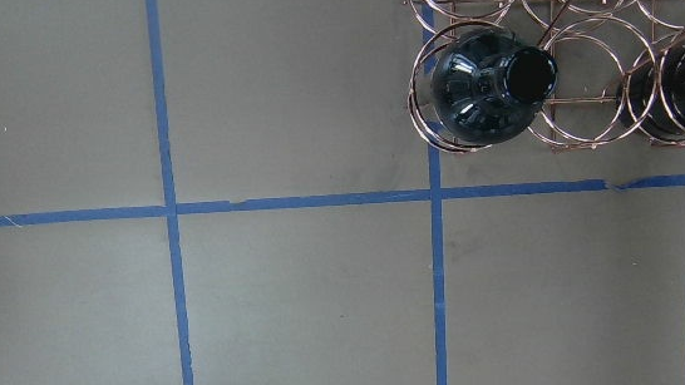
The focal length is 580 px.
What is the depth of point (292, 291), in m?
0.549
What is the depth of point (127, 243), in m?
0.546
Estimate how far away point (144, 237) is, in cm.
54.5
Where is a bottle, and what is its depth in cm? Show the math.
Location: (477, 105)
Edges: (437, 61), (536, 114)
Size in pixels = √((536 - 437)² + (114 - 61)²) = 112 px
True size ≈ 7.1 cm
Depth = focal length · true size / size in pixels = 580 · 7.1 / 112 = 36.8 cm
